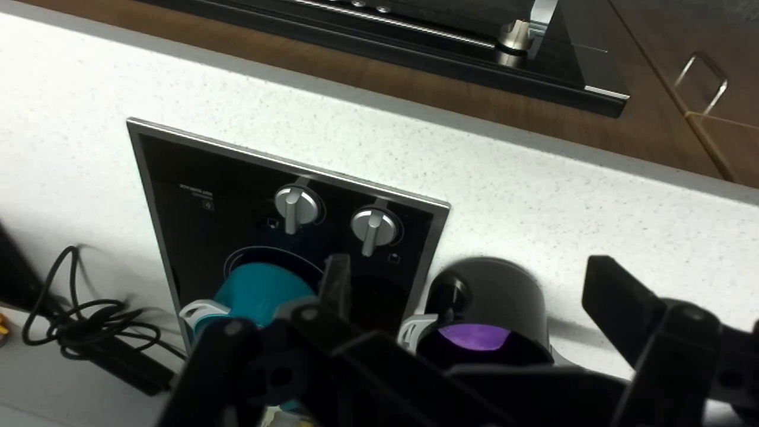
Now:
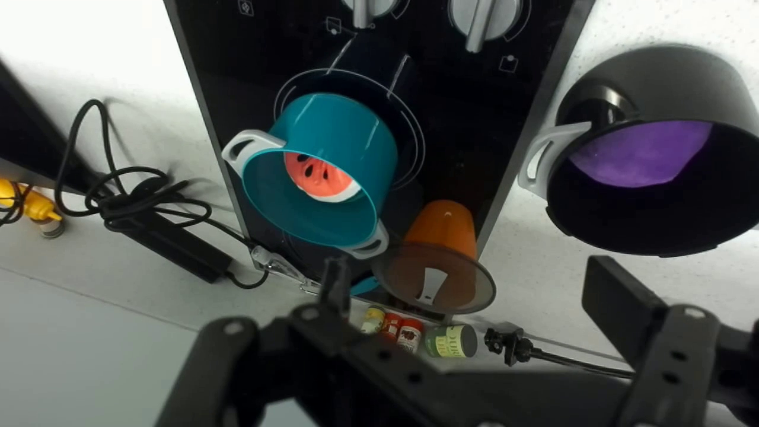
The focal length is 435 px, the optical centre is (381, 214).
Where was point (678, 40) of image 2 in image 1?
[496, 256]
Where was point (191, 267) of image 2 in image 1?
[134, 382]
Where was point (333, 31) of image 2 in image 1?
[272, 226]
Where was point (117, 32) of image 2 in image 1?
[102, 204]
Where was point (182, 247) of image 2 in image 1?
[130, 365]
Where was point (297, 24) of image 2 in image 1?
[246, 219]
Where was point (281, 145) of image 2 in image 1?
[227, 311]
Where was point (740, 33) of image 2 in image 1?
[531, 257]
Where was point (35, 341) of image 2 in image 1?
out of view
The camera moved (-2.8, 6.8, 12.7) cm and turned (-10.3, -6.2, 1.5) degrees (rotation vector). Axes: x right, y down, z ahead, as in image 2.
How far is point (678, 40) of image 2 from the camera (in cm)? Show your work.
Same point in image 1: (496, 256)
Lens distortion: small
With the camera's turn undone = (496, 256) rotated by (10.3, 6.2, -1.5) degrees = (548, 174)
Parallax in y = 174 - 40 = 134 px
Pixels from centre = 174 - 214 = -40 px
Depth = (focal length * move down - pixels from centre * move ahead) / parallax = (435 * 6.8 - (-40) * 12.7) / 134 = (2958 - (-508)) / 134 = 3466 / 134 = 25.9 cm
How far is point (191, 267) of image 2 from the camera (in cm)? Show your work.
Same point in image 1: (134, 382)
Lens distortion: small
With the camera's turn undone = (134, 382) rotated by (10.3, 6.2, -1.5) degrees = (206, 296)
Parallax in y = 296 - 267 = 29 px
Pixels from centre = 296 - 214 = 82 px
Depth = (focal length * move down - pixels from centre * move ahead) / parallax = (435 * 6.8 - 82 * 12.7) / 29 = (2958 - 1041.4) / 29 = 1916.6 / 29 = 66.1 cm
